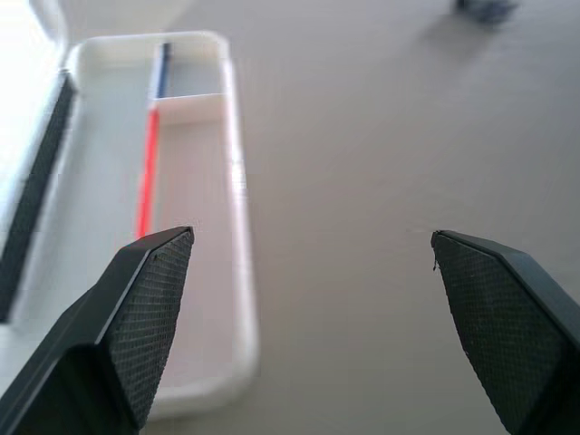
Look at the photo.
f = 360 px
Camera-to-point (532, 321) range?
A. 4.1 centimeters
B. 2.7 centimeters
C. 6.4 centimeters
Answer: C.
Give the depth of point (455, 300) relative to the camera.
A. 5.7 centimeters
B. 9.0 centimeters
Answer: B.
What's the depth to point (478, 265)?
A. 16.0 centimeters
B. 8.0 centimeters
Answer: B.
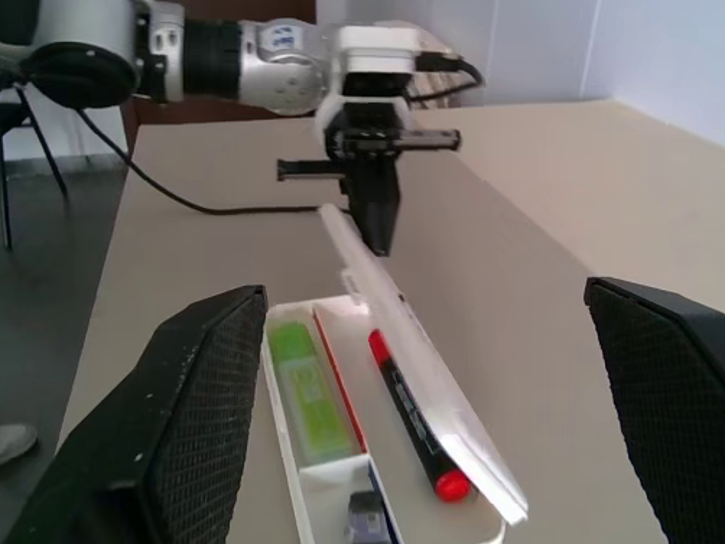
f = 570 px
Camera-to-point (146, 453) range?
A. 3.1 centimeters
B. 6.1 centimeters
Answer: B.
Give the depth of point (335, 326) relative to the camera.
A. 88.4 centimeters
B. 423.7 centimeters
C. 40.4 centimeters
D. 193.6 centimeters
Answer: C.
What's the depth to point (291, 463)?
A. 30.3 centimeters
B. 13.8 centimeters
Answer: A.
